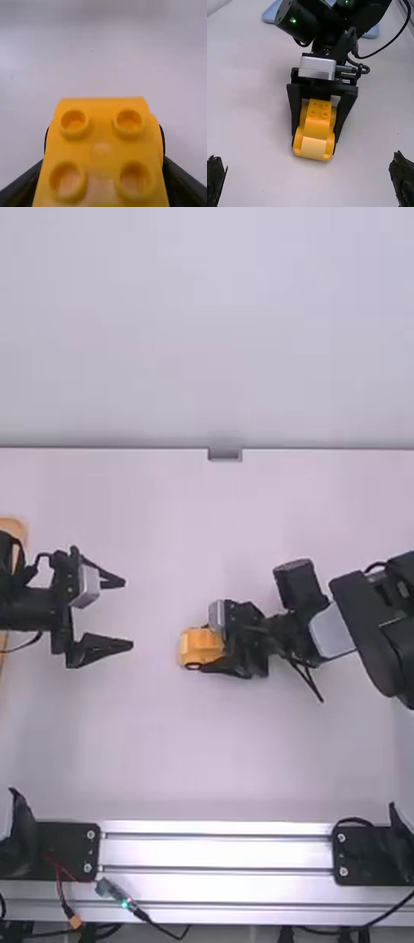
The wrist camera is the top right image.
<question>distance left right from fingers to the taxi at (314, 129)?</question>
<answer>Right 0.5 inches.</answer>
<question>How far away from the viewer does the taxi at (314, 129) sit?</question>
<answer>9.1 inches.</answer>
